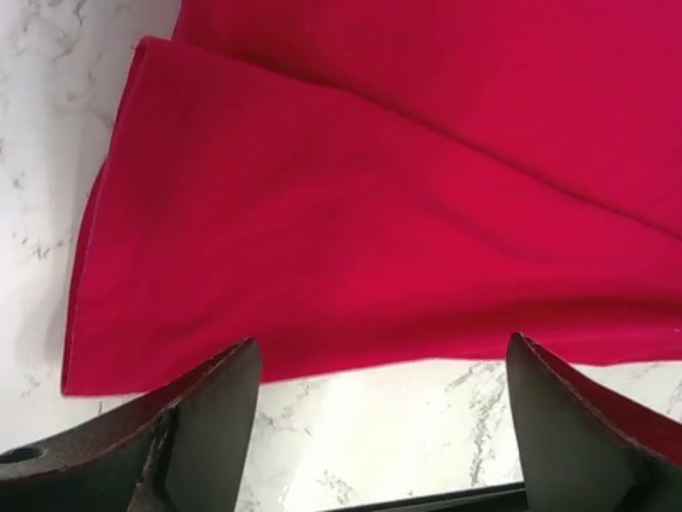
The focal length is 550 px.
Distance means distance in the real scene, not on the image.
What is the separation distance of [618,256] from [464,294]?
0.10 metres

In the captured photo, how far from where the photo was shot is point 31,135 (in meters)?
0.17

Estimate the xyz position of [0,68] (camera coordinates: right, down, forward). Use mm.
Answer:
(-93, -51, 160)

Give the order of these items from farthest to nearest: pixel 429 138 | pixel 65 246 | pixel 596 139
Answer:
pixel 596 139 > pixel 429 138 > pixel 65 246

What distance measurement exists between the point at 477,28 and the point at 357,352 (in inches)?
5.70

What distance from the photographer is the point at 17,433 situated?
0.711 feet

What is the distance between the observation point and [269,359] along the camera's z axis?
236 mm

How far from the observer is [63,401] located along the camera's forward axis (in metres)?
0.22

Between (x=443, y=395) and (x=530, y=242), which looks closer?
(x=530, y=242)

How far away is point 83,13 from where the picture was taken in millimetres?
161

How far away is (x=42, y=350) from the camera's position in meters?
0.20

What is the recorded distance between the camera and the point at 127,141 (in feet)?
0.57

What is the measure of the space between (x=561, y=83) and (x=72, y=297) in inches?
8.17

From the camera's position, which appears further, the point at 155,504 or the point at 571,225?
the point at 571,225

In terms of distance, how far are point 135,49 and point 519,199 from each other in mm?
169

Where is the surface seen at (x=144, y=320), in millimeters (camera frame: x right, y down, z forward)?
(-70, 23, 203)

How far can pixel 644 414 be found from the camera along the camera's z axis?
8.6 cm

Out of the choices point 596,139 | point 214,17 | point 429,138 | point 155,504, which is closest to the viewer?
point 155,504

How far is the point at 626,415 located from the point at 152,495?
0.07 metres

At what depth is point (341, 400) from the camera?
27.8 cm

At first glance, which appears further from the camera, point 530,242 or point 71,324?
point 530,242

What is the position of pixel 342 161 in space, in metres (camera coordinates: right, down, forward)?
(0.001, -0.035, 0.208)

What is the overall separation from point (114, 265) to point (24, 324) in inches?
1.55
